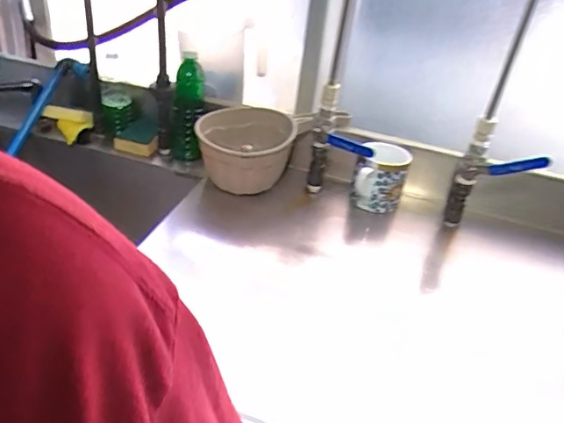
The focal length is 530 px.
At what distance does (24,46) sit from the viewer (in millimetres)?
1199

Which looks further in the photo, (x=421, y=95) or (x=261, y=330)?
(x=421, y=95)

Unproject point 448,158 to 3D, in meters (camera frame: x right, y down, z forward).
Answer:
(0.281, -0.090, 0.918)

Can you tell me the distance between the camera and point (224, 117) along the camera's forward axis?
0.981 metres

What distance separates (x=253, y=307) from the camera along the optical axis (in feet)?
2.992

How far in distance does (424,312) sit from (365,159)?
25.8cm

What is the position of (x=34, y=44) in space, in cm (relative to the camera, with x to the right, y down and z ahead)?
(-56.9, -38.5, 118.6)

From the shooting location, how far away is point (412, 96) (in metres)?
1.052

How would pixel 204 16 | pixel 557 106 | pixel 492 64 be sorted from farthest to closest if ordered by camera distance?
pixel 204 16
pixel 557 106
pixel 492 64

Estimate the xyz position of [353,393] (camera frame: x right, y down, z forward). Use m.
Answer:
(0.118, 0.300, 0.884)

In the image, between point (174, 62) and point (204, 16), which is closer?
point (174, 62)

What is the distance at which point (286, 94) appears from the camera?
1.047m

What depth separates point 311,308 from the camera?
0.878 meters

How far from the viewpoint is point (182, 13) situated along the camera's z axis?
109.8cm

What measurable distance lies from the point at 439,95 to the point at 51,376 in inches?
38.52

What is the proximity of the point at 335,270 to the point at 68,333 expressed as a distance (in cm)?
71.1

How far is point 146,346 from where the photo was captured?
6.48 inches

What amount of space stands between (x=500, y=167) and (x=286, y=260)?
1.145 ft

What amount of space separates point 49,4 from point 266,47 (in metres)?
0.534

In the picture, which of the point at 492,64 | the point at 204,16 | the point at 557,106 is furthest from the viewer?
the point at 204,16

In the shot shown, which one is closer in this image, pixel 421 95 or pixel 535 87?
pixel 535 87

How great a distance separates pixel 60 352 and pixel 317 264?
710mm

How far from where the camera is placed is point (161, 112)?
0.997 m
